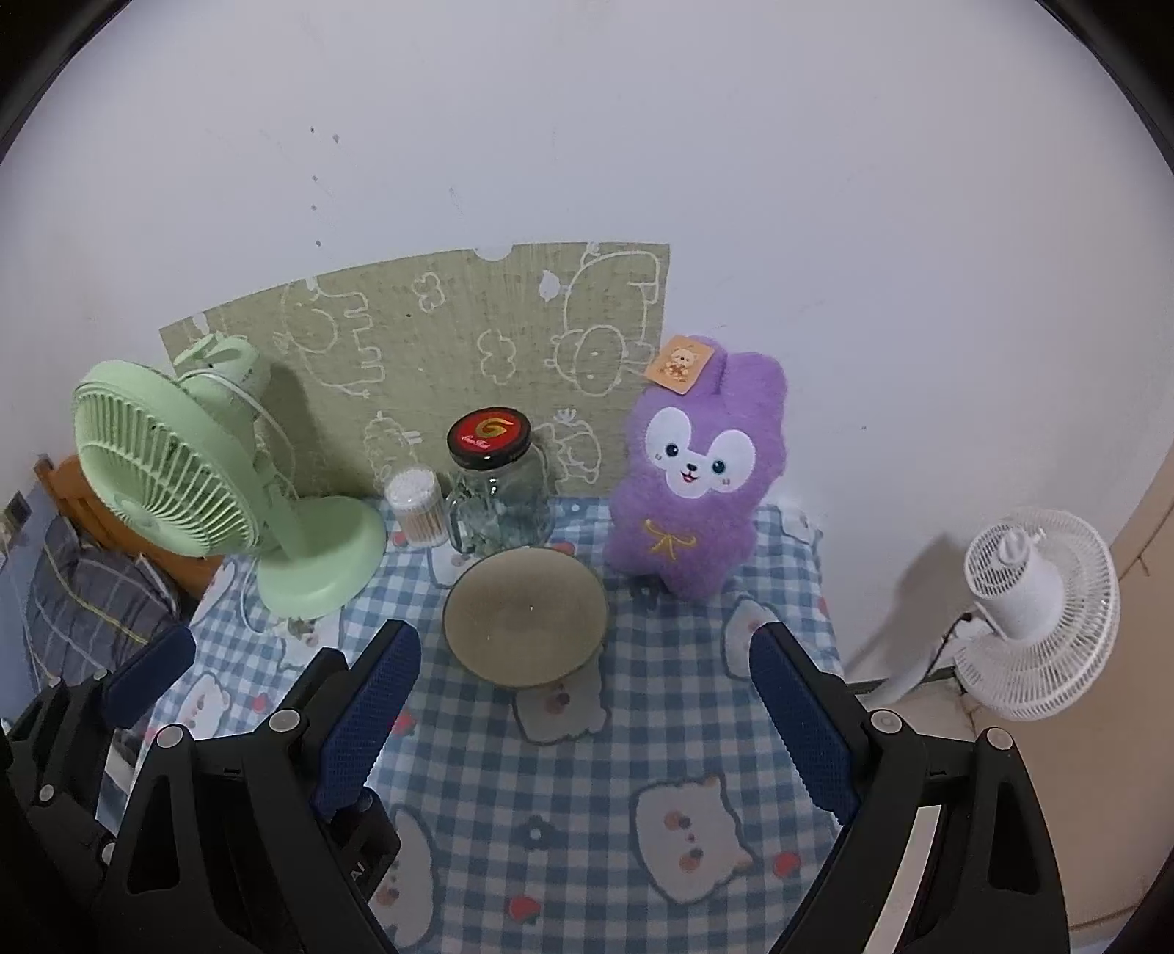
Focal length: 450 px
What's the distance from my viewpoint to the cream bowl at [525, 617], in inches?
14.4
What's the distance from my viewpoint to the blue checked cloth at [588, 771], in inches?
11.7
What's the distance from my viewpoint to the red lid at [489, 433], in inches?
14.4
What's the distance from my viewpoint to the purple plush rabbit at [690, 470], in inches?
13.5
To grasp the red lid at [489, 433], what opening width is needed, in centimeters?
7.0
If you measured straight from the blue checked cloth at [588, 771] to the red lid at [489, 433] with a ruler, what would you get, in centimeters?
28.0
